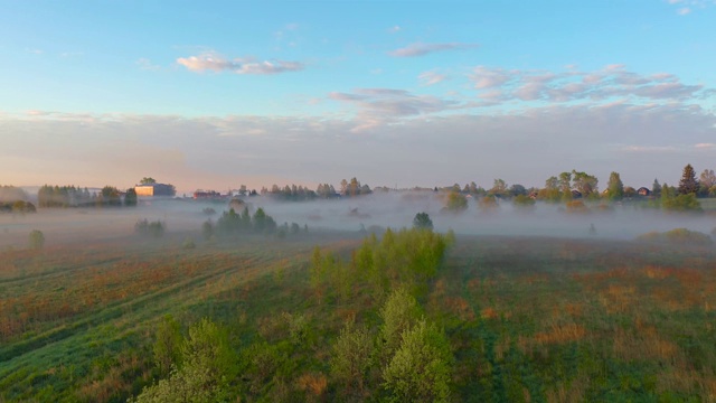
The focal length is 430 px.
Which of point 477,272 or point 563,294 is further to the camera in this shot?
point 477,272

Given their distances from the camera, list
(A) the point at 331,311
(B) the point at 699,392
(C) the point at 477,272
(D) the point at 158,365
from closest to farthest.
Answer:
(B) the point at 699,392 → (D) the point at 158,365 → (A) the point at 331,311 → (C) the point at 477,272

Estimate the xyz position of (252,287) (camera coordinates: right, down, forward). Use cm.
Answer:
(-1156, 936, 4722)

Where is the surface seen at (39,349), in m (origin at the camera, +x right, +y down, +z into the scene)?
(-21.85, 10.18, 29.64)

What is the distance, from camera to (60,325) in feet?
116

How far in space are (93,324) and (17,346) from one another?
5.91 meters

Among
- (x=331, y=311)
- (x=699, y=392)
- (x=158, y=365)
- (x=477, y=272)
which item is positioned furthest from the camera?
(x=477, y=272)

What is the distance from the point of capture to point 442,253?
56469mm

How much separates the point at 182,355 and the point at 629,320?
101 ft

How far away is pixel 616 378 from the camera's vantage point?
23000 millimetres

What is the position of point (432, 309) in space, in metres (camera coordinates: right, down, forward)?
(6.46, 9.37, 37.47)

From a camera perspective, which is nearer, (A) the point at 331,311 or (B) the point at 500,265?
(A) the point at 331,311

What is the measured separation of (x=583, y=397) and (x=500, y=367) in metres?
4.94

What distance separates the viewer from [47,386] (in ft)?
76.9

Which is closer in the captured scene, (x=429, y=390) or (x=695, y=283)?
(x=429, y=390)

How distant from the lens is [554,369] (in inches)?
971

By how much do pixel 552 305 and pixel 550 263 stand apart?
88.5 feet

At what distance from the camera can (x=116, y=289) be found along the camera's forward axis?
48.7m

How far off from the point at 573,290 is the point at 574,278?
7.50 metres

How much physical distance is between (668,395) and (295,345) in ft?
70.9

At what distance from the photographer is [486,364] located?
25.8 metres

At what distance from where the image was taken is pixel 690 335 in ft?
92.2

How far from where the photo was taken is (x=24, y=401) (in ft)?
72.0
